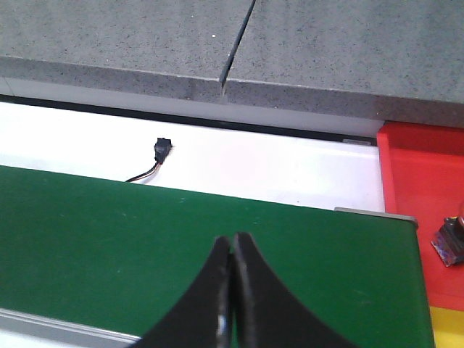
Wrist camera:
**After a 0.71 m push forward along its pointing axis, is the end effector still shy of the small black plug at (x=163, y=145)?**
No

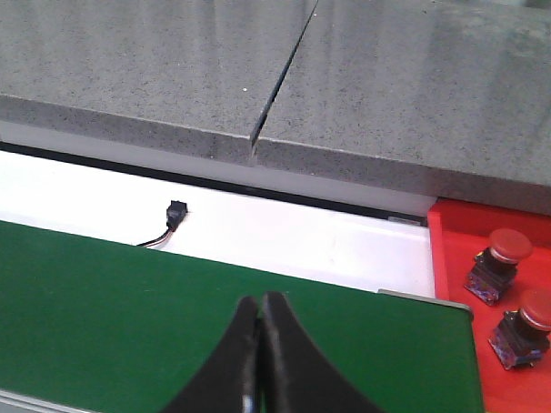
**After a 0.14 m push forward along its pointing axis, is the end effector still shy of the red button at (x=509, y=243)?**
Yes

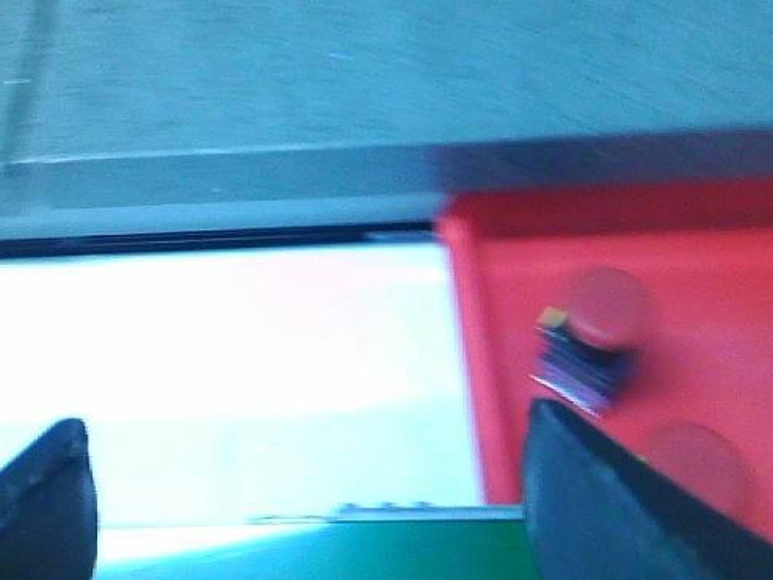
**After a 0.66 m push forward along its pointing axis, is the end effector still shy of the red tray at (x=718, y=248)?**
No

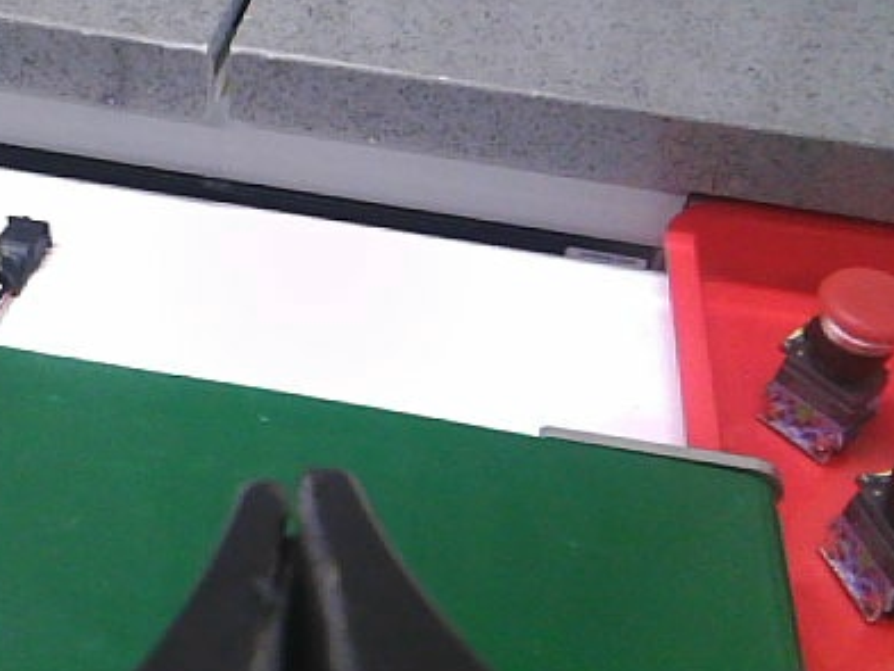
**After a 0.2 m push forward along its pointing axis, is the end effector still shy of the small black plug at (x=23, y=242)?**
Yes

